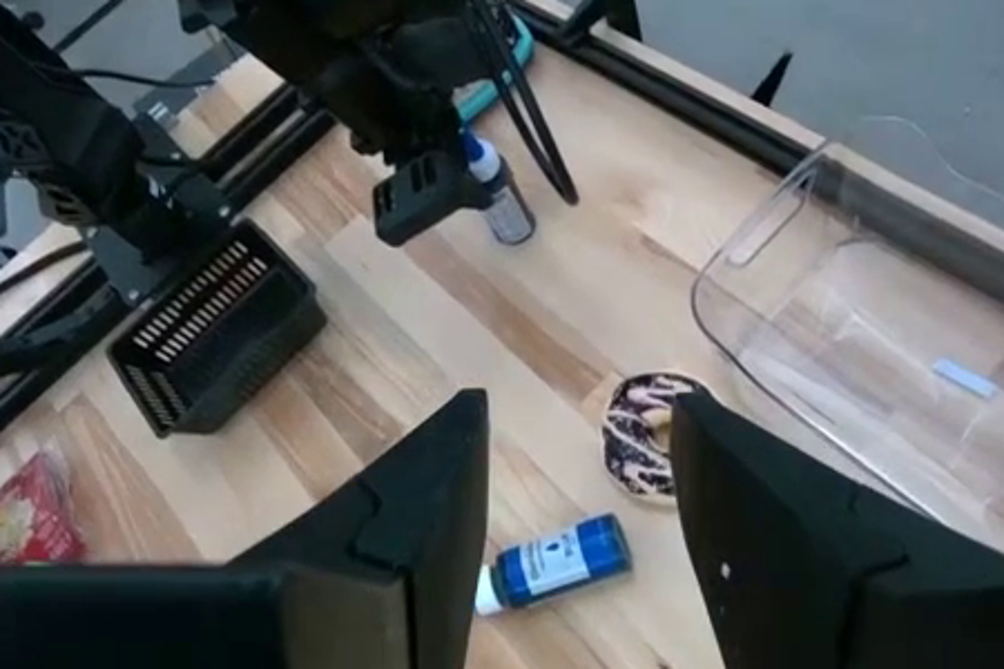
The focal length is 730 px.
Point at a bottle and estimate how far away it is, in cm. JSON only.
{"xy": [581, 554], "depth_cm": 41.7}
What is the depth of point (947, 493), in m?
0.407
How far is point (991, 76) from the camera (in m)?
1.520
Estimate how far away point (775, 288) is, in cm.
49.2
